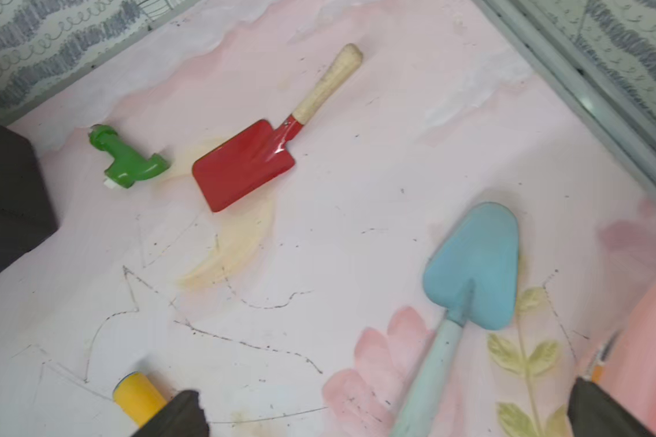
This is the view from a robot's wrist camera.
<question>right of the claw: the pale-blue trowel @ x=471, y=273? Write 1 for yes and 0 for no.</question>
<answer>1</answer>
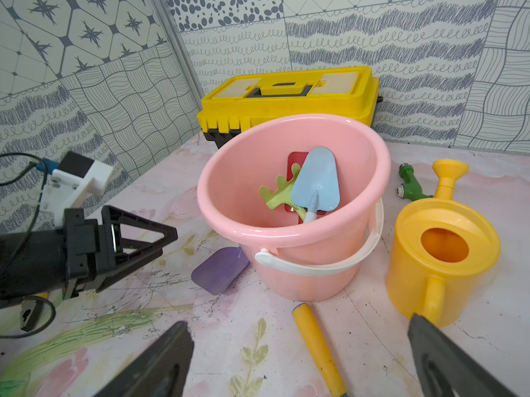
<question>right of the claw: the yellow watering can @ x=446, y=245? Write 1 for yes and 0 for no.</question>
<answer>1</answer>
